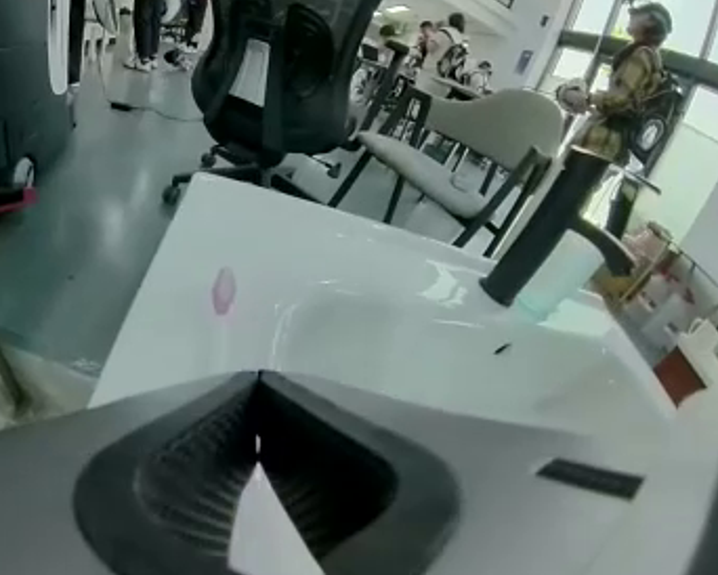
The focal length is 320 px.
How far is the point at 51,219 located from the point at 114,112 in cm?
101.8

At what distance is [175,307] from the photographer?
0.172 meters

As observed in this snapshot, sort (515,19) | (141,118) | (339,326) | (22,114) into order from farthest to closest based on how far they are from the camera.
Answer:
(515,19) → (141,118) → (22,114) → (339,326)

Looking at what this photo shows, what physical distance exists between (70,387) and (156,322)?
0.573 meters

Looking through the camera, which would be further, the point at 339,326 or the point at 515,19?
the point at 515,19

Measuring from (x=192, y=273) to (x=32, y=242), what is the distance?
2.552ft

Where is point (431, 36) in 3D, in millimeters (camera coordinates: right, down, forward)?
(1041, -2815, 3095)

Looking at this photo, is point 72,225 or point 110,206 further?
point 110,206

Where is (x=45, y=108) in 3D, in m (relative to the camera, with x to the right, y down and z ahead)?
(-0.925, -0.521, 0.540)

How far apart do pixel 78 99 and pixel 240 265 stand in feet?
6.262

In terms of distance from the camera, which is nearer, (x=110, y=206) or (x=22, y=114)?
(x=22, y=114)

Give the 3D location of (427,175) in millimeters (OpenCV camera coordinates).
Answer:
(184, -278, 799)

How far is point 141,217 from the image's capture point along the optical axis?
78.8 centimetres

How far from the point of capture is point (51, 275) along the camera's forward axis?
0.518 meters

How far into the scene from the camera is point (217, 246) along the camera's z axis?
22.4 centimetres

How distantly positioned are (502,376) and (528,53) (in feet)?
22.021

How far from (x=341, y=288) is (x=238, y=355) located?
10.8cm

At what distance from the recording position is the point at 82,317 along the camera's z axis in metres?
0.520

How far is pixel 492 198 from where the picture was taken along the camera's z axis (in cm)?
76.3

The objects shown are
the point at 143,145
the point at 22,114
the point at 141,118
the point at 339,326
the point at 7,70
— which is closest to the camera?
the point at 339,326

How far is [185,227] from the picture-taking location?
217 mm

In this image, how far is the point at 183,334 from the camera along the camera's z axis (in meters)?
0.166

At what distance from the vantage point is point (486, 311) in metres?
0.354
